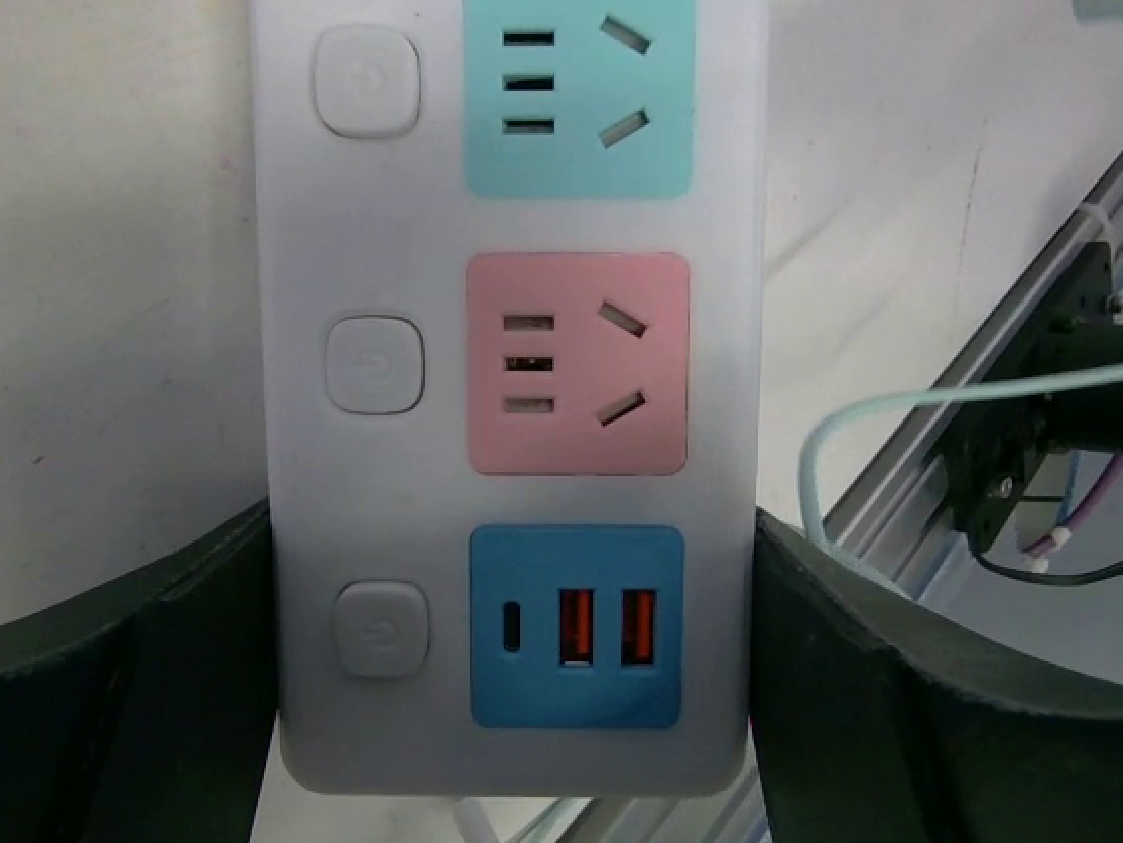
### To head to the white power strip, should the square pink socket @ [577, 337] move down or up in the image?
Up

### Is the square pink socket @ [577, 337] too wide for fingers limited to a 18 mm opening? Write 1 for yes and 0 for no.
1

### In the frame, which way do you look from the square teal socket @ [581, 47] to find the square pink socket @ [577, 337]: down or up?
Down

